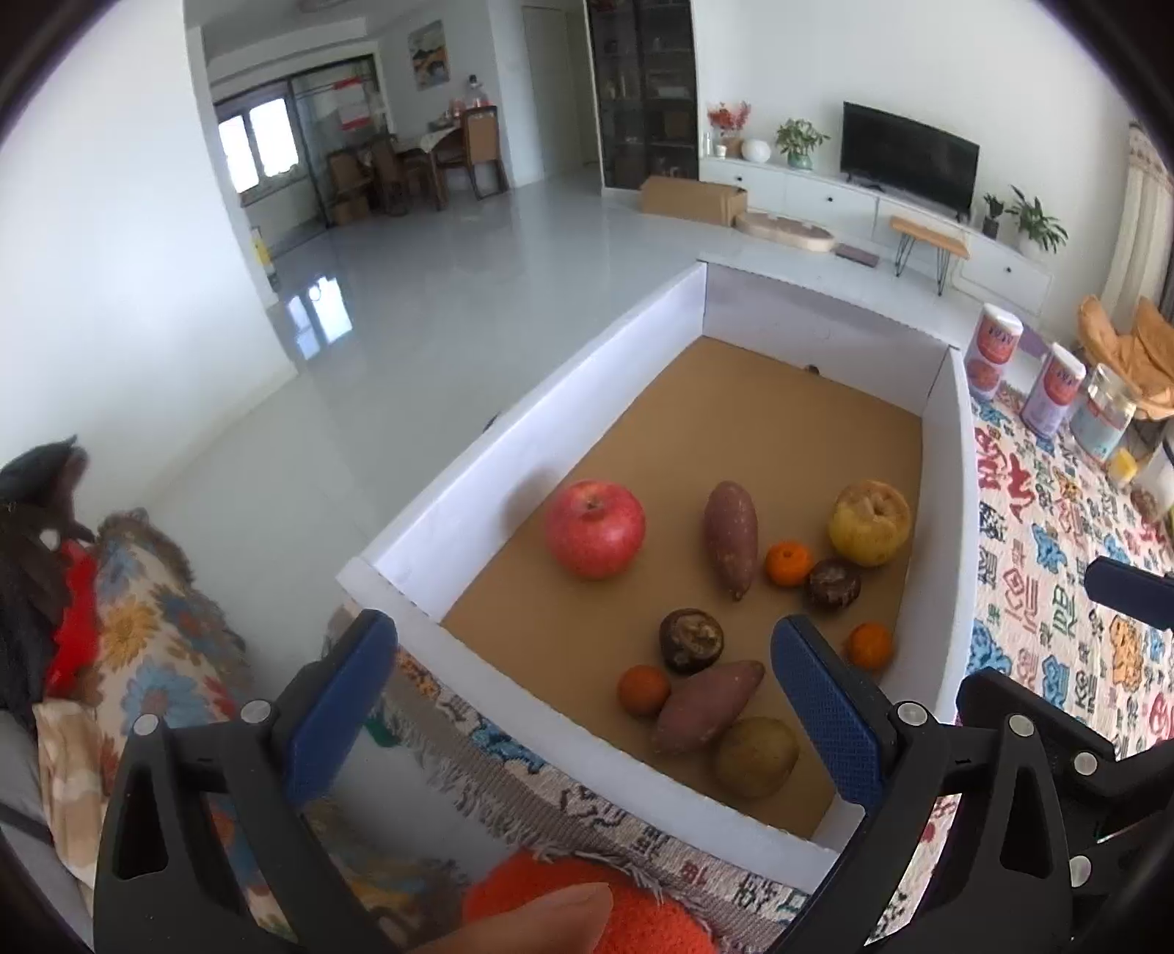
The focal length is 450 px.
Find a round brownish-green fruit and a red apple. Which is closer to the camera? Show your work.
Round brownish-green fruit: at (756, 756), depth ≈ 19.3 cm
Red apple: at (593, 518), depth ≈ 28.7 cm
Compare the depths: 19.3 < 28.7
Closer to the camera: round brownish-green fruit
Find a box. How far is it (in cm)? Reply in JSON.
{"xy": [690, 200], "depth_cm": 232.6}
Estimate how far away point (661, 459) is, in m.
0.387
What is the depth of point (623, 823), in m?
0.207
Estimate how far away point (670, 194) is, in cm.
236.9
